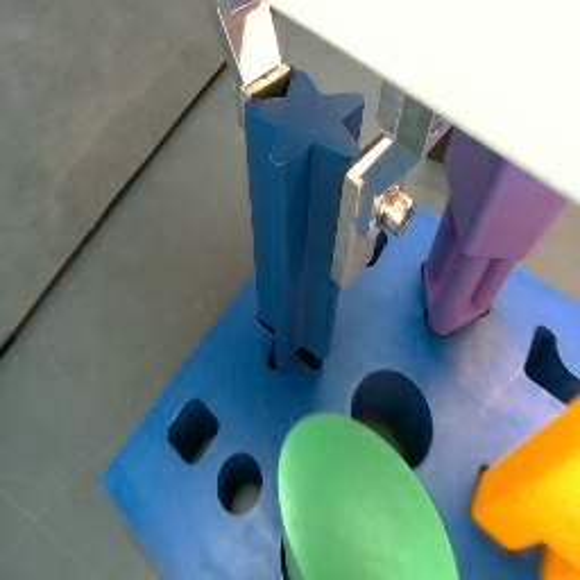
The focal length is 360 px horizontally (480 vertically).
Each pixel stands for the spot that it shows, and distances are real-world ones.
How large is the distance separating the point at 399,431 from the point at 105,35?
0.37 m

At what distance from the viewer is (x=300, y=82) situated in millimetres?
132

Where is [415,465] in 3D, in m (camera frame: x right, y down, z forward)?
(0.073, 0.071, 0.194)

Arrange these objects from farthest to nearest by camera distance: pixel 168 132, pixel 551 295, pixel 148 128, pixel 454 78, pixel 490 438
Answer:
pixel 168 132, pixel 148 128, pixel 551 295, pixel 490 438, pixel 454 78

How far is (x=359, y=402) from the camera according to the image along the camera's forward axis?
215mm

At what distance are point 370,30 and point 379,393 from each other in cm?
16.9

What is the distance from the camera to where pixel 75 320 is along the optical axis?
28.0 cm

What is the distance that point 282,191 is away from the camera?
0.374ft

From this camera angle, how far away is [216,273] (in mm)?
296

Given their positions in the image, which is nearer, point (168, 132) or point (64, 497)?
point (64, 497)

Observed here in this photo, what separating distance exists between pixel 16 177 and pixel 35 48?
8.6 cm

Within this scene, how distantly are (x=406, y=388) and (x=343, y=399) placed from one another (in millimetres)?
39

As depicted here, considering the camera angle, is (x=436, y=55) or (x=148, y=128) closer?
(x=436, y=55)

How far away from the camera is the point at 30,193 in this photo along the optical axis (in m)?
0.28

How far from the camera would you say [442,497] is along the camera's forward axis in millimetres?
170

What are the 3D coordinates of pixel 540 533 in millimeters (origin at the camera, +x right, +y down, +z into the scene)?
(95, 67, 130)

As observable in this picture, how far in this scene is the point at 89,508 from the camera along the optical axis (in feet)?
0.72

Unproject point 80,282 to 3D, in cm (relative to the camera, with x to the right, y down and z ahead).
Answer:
(-17.0, -0.7, 29.6)

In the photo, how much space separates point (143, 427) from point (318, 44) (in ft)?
1.35

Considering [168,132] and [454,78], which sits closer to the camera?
[454,78]

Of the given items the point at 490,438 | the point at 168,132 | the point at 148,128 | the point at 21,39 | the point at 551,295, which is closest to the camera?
the point at 490,438

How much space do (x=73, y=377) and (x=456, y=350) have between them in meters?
0.26

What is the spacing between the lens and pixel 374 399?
222 mm
